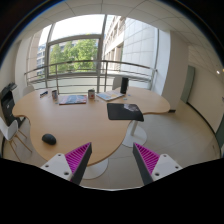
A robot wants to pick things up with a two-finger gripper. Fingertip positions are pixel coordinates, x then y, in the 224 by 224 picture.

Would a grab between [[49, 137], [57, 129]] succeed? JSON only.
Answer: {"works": false, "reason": "finger_hits_object"}

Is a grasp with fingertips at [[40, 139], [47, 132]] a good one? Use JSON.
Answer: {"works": false, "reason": "misses"}

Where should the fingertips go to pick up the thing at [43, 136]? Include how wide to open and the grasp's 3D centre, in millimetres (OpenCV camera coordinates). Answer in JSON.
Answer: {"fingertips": [[47, 145], [54, 135]], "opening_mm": 82, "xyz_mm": [-350, 164, 390]}

